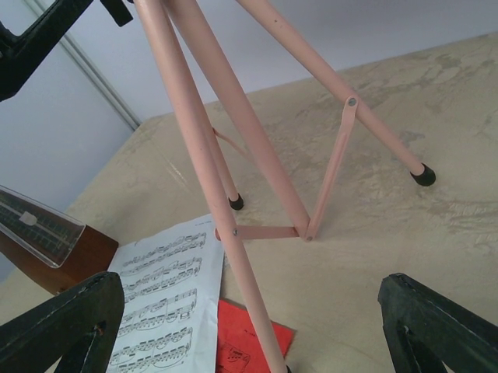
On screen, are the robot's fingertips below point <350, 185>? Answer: Yep.
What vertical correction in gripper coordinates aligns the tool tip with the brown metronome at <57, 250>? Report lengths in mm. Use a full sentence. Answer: The TCP, moving up or down in the tool frame to center on the brown metronome at <57, 250>, needs to go 205 mm down.
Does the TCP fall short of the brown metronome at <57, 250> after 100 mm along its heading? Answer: yep
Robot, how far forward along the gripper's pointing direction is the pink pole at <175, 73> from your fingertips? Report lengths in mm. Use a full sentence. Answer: Moving straight along its axis, the tool tip reaches the level of the pink pole at <175, 73> after 101 mm.
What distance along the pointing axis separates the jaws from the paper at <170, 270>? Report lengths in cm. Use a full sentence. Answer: To be level with the paper at <170, 270>, the gripper must still advance 25 cm.
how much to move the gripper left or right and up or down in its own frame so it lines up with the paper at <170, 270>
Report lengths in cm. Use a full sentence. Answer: In the tool frame, pointing the fingers straight at the paper at <170, 270> calls for a shift of 11 cm to the left and 21 cm down.
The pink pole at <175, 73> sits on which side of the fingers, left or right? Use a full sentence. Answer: With respect to the fingers, the pink pole at <175, 73> is located on the left.
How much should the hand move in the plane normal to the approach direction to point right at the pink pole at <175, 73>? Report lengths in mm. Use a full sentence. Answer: The alignment correction needed for the pink pole at <175, 73> in the gripper's own frame is 42 mm to the left and 54 mm up.
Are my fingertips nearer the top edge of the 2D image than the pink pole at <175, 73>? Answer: Nope.
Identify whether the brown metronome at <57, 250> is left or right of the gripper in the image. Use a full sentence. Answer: To grasp the brown metronome at <57, 250>, the jaws have to slide left.
